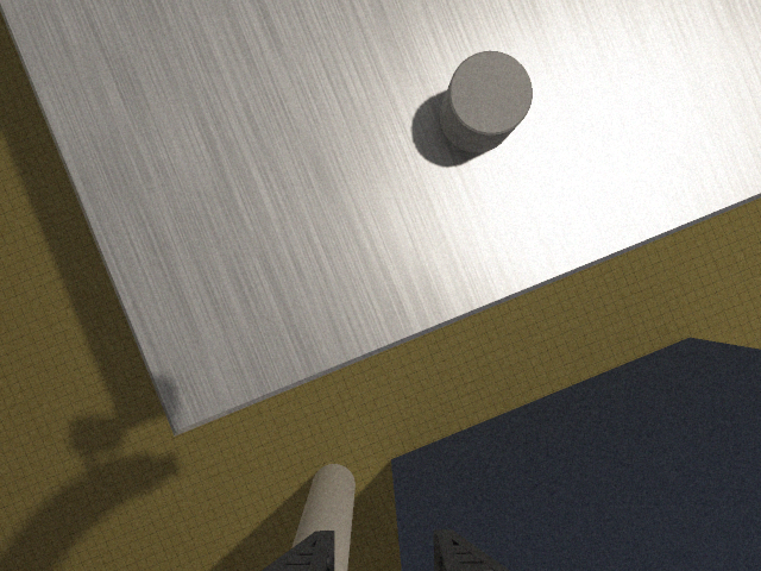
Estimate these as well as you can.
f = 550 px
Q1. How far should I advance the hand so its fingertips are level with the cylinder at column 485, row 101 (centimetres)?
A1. 3.6 cm along the approach axis.

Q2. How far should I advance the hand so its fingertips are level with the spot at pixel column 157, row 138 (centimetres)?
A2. 6.1 cm along the approach axis.

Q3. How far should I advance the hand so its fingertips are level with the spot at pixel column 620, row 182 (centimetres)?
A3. 6.4 cm along the approach axis.

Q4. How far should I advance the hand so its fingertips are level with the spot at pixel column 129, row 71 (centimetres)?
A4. 6.1 cm along the approach axis.

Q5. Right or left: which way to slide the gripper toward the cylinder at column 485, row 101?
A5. For the cylinder at column 485, row 101, it's right.

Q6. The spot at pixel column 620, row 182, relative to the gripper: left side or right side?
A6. Right for the spot at pixel column 620, row 182.

